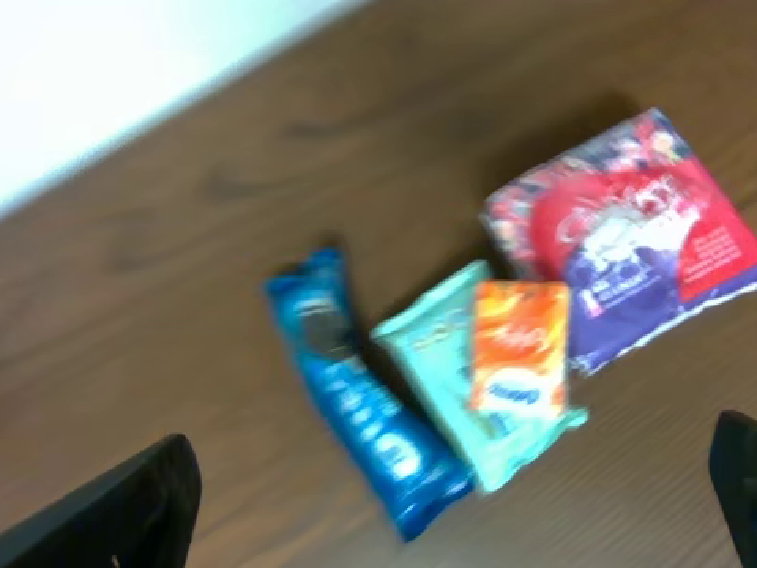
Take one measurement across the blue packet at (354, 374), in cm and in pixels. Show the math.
Real span ≈ 18.6 cm
Opposite edges: (293, 273), (438, 513)
Apparent span = √((438 − 293)² + (513 − 273)²) = 280 px
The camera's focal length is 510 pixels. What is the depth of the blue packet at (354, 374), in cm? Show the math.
Depth = focal length × real span / apparent span = 510 × 18.6 / 280 = 33.9 cm
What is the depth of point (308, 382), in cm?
34.1
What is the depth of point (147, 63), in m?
0.36
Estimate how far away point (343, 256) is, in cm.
37.6
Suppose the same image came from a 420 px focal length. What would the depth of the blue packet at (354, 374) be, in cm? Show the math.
Depth = focal length × real span / apparent span = 420 × 18.6 / 280 = 27.9 cm
